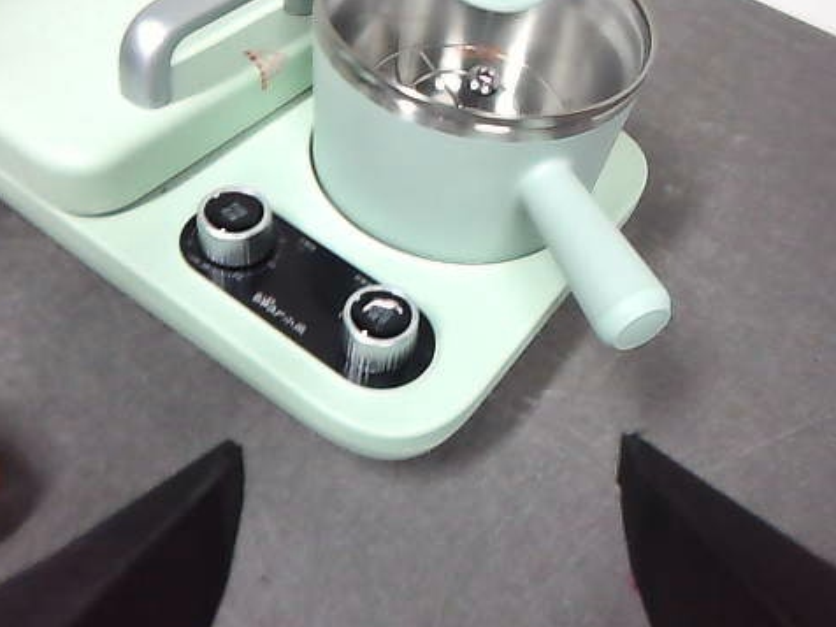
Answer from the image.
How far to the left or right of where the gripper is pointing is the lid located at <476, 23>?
right by 2.3 cm
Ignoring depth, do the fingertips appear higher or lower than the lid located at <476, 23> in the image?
lower
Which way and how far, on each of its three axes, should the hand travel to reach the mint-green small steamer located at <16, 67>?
left by 19.9 cm, up by 2.6 cm, forward by 29.0 cm
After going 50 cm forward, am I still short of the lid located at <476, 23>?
no
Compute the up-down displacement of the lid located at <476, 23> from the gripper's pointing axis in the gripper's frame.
up by 4.6 cm
